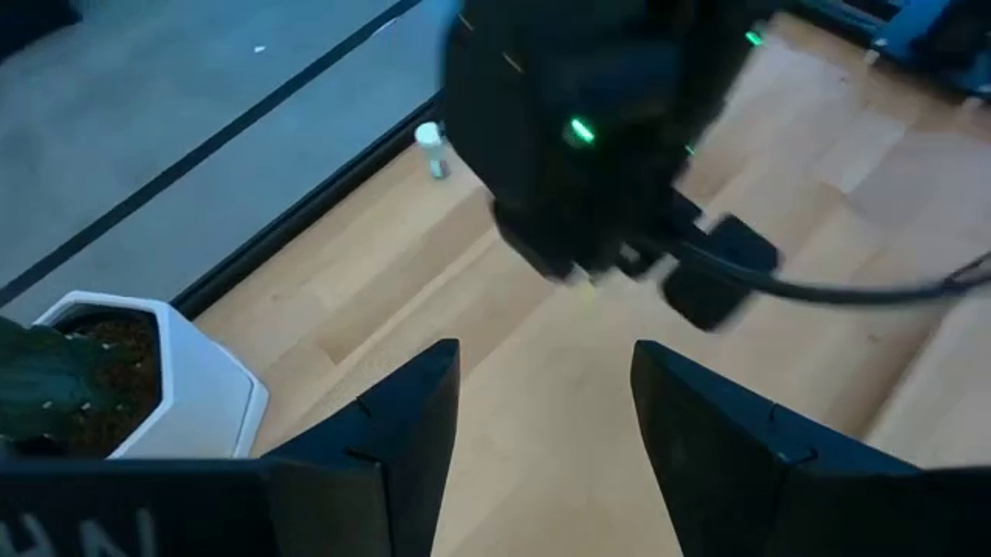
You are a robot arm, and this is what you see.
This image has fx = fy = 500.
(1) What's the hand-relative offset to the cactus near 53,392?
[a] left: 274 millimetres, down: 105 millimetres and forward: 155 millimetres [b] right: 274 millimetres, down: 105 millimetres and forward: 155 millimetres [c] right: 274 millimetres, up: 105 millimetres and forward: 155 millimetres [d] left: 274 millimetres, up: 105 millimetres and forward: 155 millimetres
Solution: a
